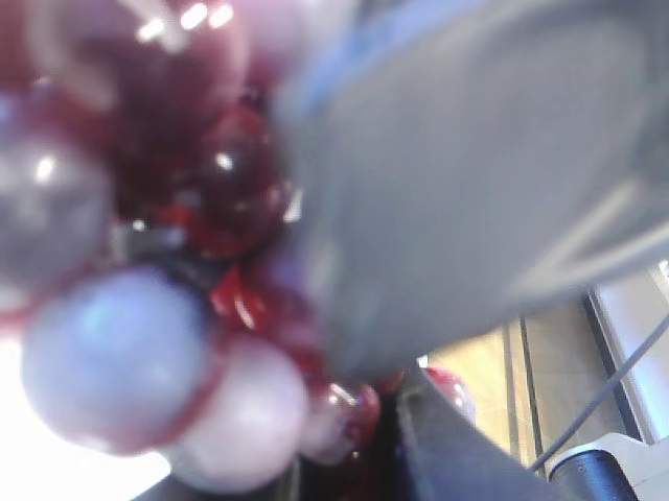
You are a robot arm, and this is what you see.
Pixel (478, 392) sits 78.9 in from the camera.
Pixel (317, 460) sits 3.2 in from the camera.
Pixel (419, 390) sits 3.6 in from the camera.
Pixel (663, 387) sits 84.8 in from the camera.
